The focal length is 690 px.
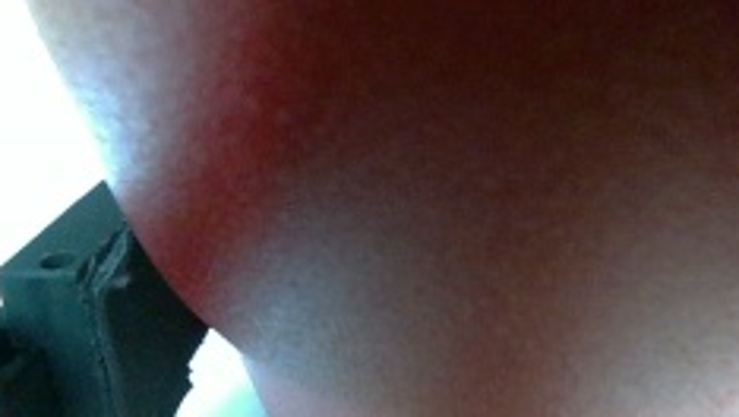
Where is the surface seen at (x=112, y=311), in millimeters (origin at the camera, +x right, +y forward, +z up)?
(-27, 77, -11)

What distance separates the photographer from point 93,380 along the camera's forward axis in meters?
0.078

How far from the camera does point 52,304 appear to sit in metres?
0.075

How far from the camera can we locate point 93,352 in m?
0.077

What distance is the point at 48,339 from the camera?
0.253ft

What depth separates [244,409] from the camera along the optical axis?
6.28 inches

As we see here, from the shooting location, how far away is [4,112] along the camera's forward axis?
243 mm

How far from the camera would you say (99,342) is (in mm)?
77

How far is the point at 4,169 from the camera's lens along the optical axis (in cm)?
22.2

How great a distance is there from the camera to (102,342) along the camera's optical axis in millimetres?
77

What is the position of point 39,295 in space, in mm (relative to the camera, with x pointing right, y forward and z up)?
(-34, 75, -9)
